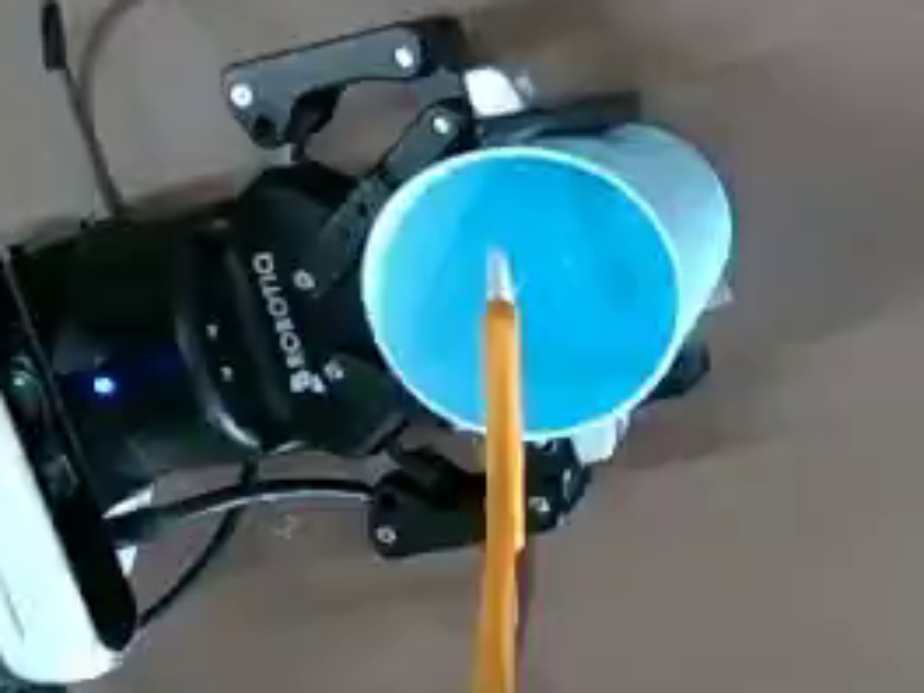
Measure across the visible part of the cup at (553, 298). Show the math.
Actual span: about 6.6 cm
Edges: (529, 144), (574, 431)
Apparent span = sqrt((574 - 529)^2 + (431 - 144)^2) = 291 px
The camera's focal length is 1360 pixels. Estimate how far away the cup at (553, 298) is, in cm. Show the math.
Distance = focal length * actual span / apparent span = 1360 * 6.6 / 291 = 30.8 cm
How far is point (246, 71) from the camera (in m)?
0.345
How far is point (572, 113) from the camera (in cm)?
36.4
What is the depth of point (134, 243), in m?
0.366
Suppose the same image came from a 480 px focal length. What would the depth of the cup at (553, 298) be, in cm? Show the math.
Distance = focal length * actual span / apparent span = 480 * 6.6 / 291 = 10.9 cm
